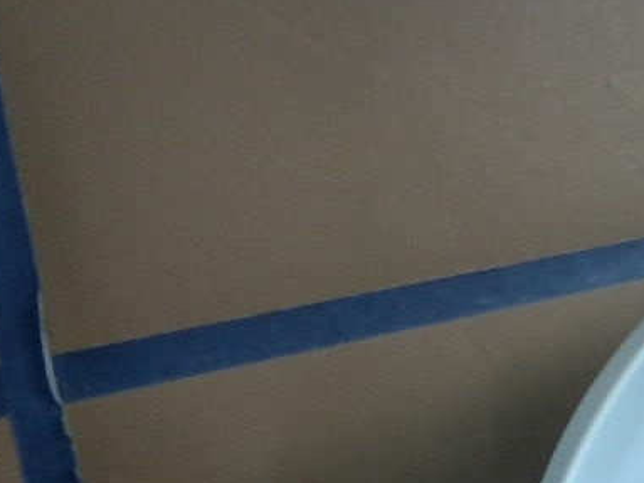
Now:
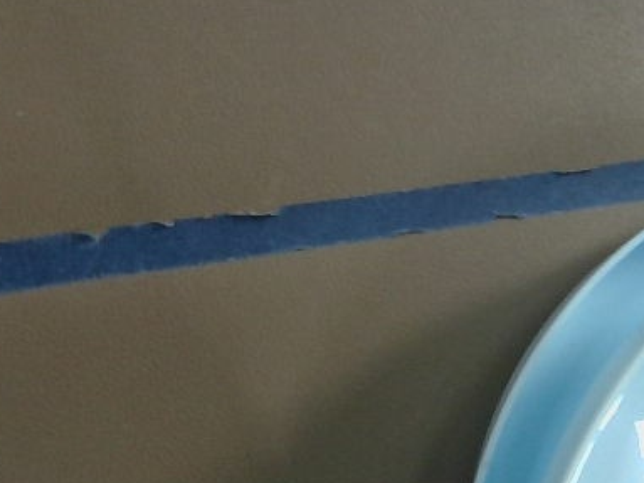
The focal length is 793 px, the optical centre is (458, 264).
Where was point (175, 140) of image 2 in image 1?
out of view
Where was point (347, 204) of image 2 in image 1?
out of view
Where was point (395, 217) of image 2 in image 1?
out of view
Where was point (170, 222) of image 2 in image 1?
out of view
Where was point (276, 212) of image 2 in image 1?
out of view
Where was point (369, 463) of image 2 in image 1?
out of view
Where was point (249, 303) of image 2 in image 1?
out of view
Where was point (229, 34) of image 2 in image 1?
out of view
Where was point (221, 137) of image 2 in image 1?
out of view
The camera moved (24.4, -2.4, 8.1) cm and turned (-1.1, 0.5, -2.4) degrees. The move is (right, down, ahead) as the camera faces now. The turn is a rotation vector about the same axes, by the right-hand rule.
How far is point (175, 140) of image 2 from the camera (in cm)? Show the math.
Match in image 1: out of view, so can't triangulate
Depth by eye ≈ 15.6 cm
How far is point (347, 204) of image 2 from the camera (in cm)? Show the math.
Match in image 1: out of view, so can't triangulate
Depth by eye ≈ 16.7 cm
